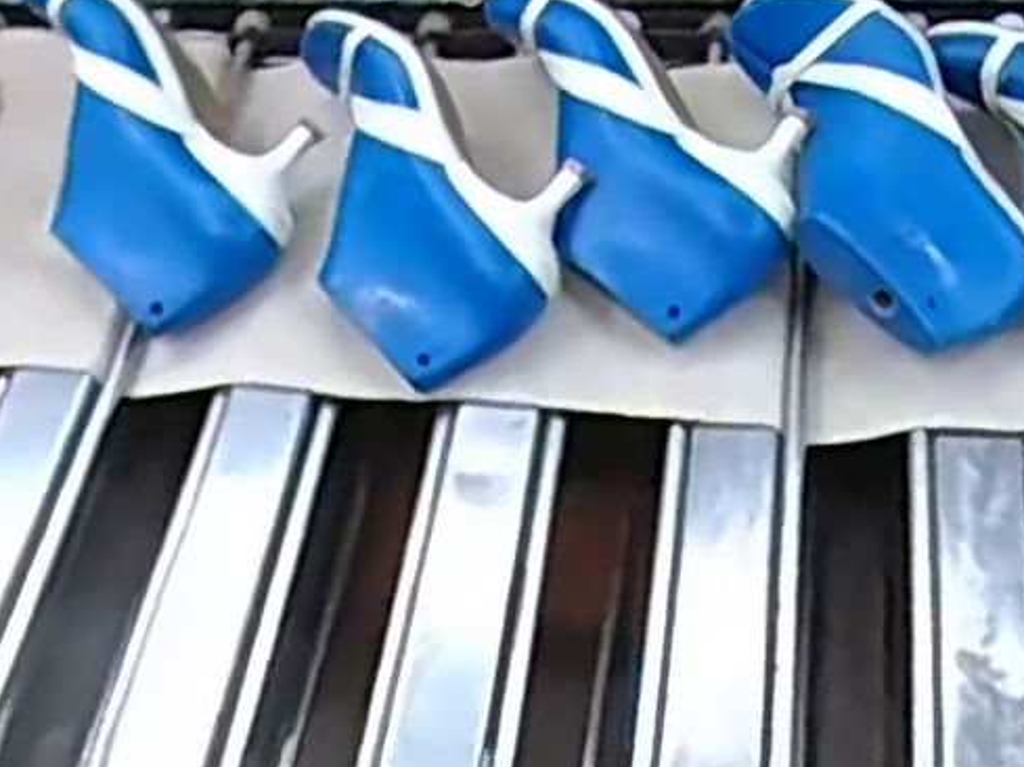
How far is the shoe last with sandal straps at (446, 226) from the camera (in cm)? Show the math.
Endpoints: (410, 40), (410, 386)
Real size ≈ 20.3 cm
Apparent size = 386 - 40 = 346 px
Focal length ≈ 1480 px
Depth = focal length · real size / apparent size = 1480 · 20.3 / 346 = 86.8 cm
